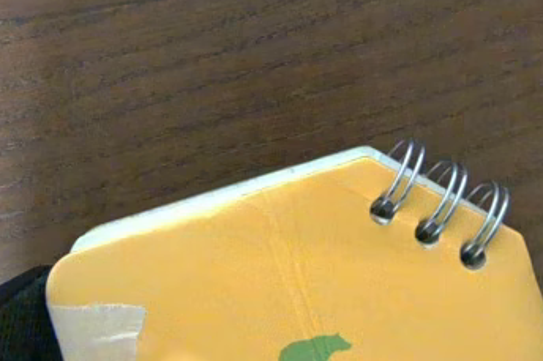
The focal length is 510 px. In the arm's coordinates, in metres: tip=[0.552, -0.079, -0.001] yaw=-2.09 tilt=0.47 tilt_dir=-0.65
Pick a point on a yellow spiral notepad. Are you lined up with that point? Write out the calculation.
Yellow spiral notepad: at (247, 294)
Spot straight below the gripper: (306, 303)
Error right in the image ≈ -0.011 m
Error up in the image ≈ 0.007 m
Image right, in the arm's axes = (cos(yaw), sin(yaw)) = (cos(-2.09), sin(-2.09)) = (-0.496, -0.868)
Image up, in the arm's axes = (-sin(yaw), cos(yaw)) = (0.868, -0.496)
Move = error right · image right + error up · image up = -0.011 · (-0.496, -0.868) + 0.007 · (0.868, -0.496) = (0.012, 0.006) m
Target = tip + move = (0.552, -0.079) + (0.012, 0.006) = (0.564, -0.073) m
Distance to move = √(0.012² + 0.006²) = 0.013 m
Lined up (within 0.02 m)? 0.013 < 0.02, so yes
